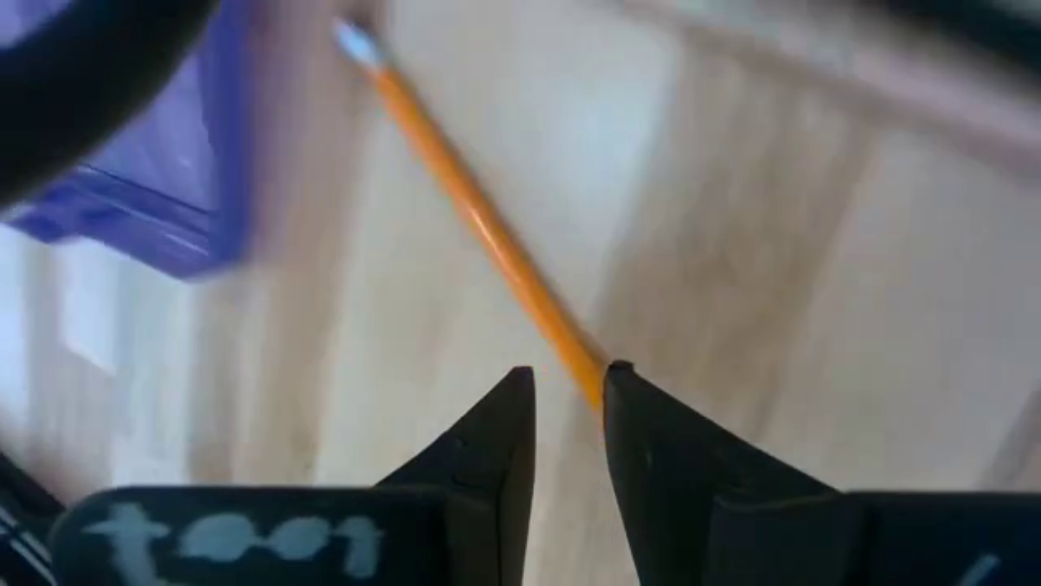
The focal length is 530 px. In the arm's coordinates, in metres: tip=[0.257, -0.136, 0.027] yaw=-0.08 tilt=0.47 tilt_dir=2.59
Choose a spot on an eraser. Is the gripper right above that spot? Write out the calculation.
Eraser: at (579, 362)
Going straight down, the gripper lands at: (618, 349)
Gap right in the image ≈ -0.011 m
Gap up in the image ≈ -0.005 m
Image right, in the arm's axes = (cos(yaw), sin(yaw)) = (cos(-0.08), sin(-0.08)) = (0.997, -0.080)
Image up, in the arm's axes = (-sin(yaw), cos(yaw)) = (0.080, 0.997)
Move = gap right × image right + gap up × image up = -0.011 × (0.997, -0.080) + (-0.005) × (0.080, 0.997) = (-0.011, -0.004) m
Goal = tip + move = (0.257, -0.136) + (-0.011, -0.004) = (0.246, -0.140) m
Distance to move = √((-0.011)² + (-0.004)²) = 0.012 m
Lined up (within 0.02 m)? 0.012 < 0.02, so yes
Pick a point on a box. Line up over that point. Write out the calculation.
Box: at (147, 179)
Going straight down, the gripper lands at: (618, 349)
Gap right in the image ≈ -0.200 m
Gap up in the image ≈ 0.054 m
Image right, in the arm's axes = (cos(yaw), sin(yaw)) = (cos(-0.08), sin(-0.08)) = (0.997, -0.080)
Image up, in the arm's axes = (-sin(yaw), cos(yaw)) = (0.080, 0.997)
Move = gap right × image right + gap up × image up = -0.200 × (0.997, -0.080) + 0.054 × (0.080, 0.997) = (-0.195, 0.070) m
Goal = tip + move = (0.257, -0.136) + (-0.195, 0.070) = (0.062, -0.066) m
Distance to move = √((-0.195)² + 0.070²) = 0.207 m
Lined up before moving (within 0.02 m)? 0.207 ≥ 0.02, so no
